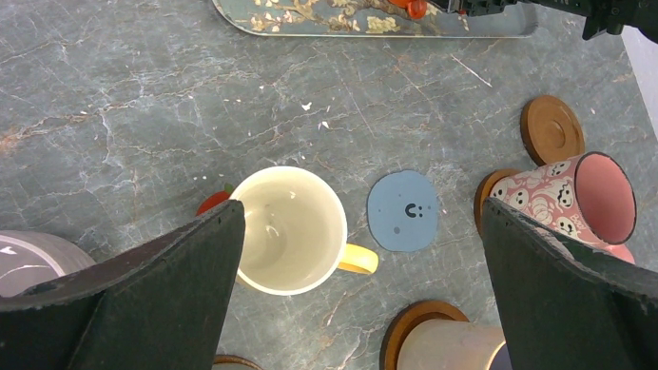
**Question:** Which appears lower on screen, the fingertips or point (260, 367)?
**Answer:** point (260, 367)

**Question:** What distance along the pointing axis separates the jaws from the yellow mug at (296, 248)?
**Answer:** 0.076m

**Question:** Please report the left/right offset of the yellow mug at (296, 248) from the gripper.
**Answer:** left 0.055m

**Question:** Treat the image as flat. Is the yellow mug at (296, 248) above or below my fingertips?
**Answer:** below

